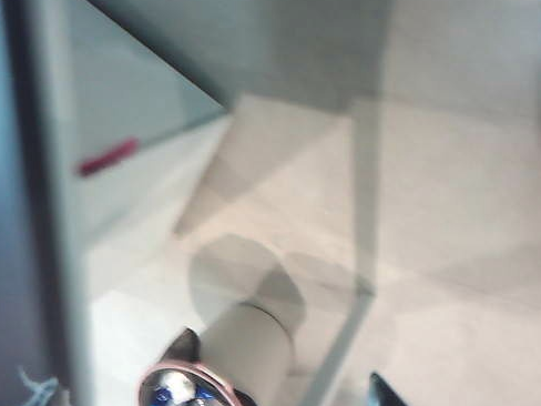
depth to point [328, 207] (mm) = 934
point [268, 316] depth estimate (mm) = 1076
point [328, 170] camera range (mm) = 906
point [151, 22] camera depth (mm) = 945
